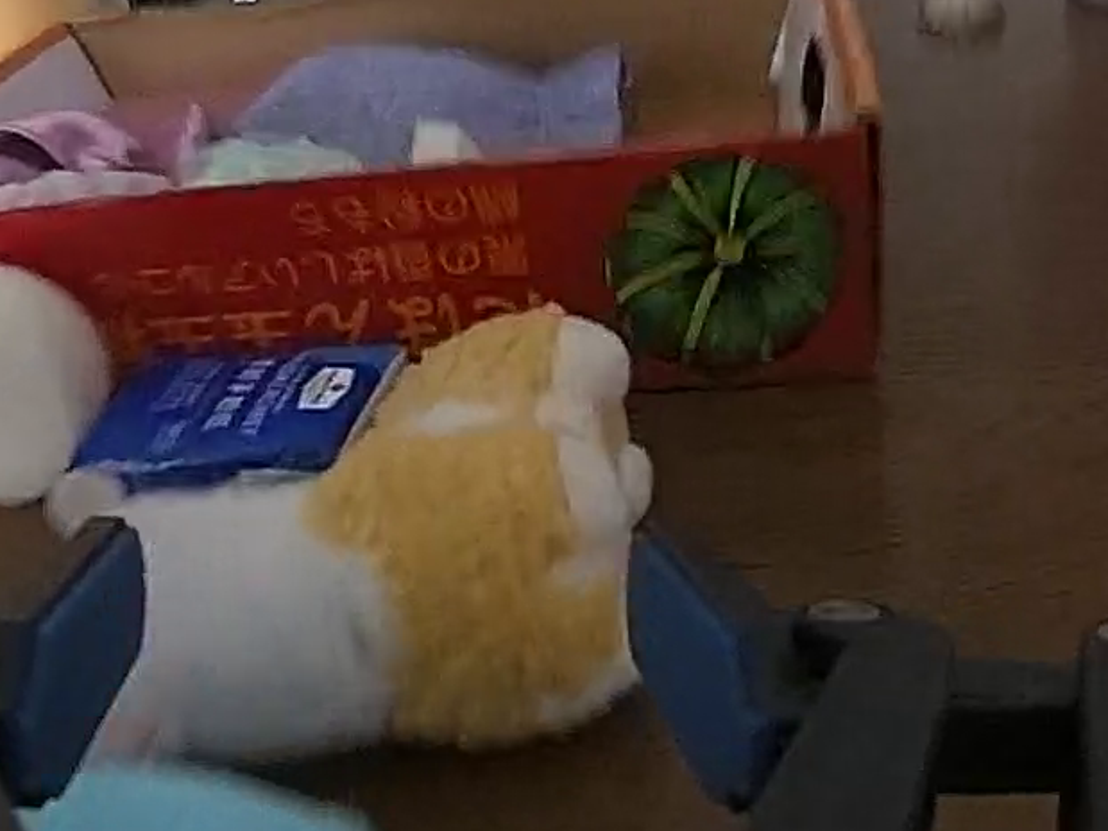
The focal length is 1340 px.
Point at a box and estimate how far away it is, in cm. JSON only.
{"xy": [727, 237], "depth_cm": 32.0}
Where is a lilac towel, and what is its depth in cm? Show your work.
Location: (360, 99)
Endpoints: (251, 105), (622, 105)
Apparent size = 622 − 251 = 371 px
Actual size ≈ 13.7 cm
Depth = focal length × actual size ÷ apparent size = 1340 × 13.7 ÷ 371 = 49.5 cm
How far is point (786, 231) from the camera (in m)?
0.32
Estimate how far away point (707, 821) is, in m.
0.21
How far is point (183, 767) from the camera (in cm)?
23.9
